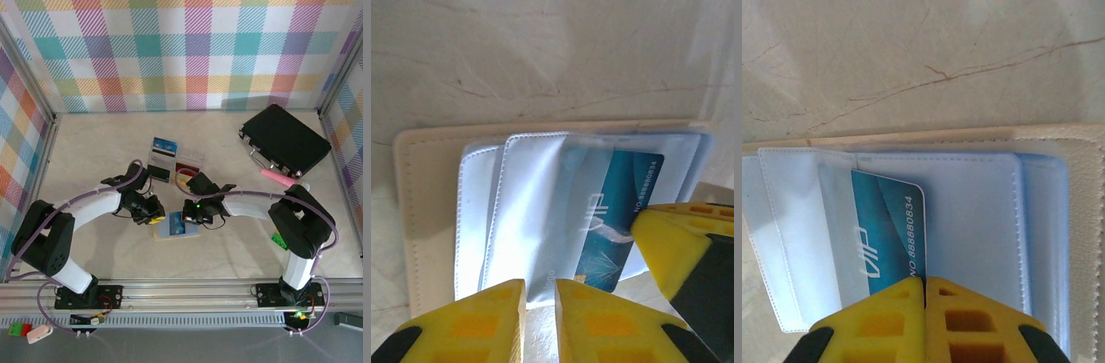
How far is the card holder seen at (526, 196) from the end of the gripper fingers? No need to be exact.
4 cm.
